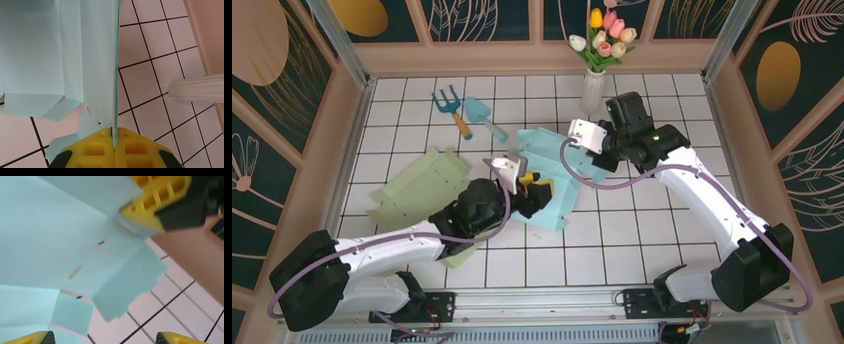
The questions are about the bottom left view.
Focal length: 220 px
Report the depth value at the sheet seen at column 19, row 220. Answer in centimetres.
About 14.9 centimetres
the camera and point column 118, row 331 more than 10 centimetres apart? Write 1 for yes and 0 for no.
1
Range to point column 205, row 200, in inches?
About 5.9 inches
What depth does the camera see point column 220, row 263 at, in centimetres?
About 62.5 centimetres
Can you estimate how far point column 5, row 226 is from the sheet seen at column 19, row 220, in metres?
About 0.010 metres
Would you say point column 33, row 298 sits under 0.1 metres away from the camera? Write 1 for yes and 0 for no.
0
